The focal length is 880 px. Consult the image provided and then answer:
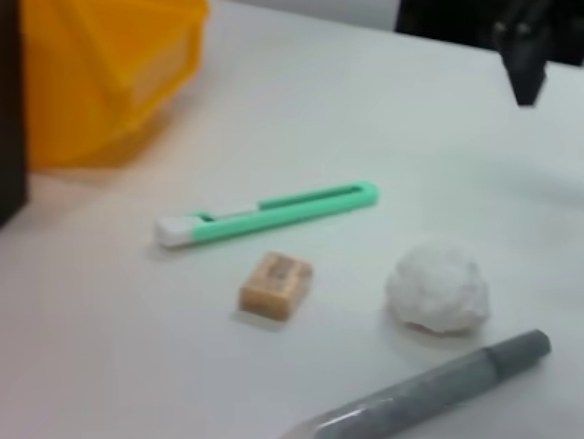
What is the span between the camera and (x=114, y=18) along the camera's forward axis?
530 millimetres

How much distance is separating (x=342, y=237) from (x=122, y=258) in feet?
0.347

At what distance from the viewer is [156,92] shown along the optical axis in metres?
0.480

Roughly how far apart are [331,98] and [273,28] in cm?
14.3

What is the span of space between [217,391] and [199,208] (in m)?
0.135

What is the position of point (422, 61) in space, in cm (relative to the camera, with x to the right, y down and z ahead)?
(10.0, -12.2, 67.5)

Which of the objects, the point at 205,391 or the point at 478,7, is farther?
the point at 478,7

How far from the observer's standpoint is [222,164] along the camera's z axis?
1.602 ft

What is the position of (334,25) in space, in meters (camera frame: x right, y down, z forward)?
(0.036, -0.162, 0.731)

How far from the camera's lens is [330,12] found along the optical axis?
2.538 ft

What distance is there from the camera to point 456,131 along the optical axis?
0.563 m

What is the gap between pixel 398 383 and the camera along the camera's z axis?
1.075 ft

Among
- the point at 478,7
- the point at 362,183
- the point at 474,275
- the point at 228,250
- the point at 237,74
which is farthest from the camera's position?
the point at 478,7

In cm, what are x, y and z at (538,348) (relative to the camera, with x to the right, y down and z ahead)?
(10.0, 5.2, 35.5)

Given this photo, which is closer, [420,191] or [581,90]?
[420,191]

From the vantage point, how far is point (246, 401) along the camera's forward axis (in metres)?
0.326

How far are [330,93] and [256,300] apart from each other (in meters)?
0.262

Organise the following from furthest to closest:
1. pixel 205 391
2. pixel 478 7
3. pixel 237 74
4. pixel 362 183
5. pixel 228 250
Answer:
1. pixel 478 7
2. pixel 237 74
3. pixel 362 183
4. pixel 228 250
5. pixel 205 391

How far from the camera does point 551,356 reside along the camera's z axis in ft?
1.205

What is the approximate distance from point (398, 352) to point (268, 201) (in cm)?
11.6

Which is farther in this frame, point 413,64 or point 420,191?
point 413,64

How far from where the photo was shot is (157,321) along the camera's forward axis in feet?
1.185

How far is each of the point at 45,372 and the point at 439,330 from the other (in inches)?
6.07
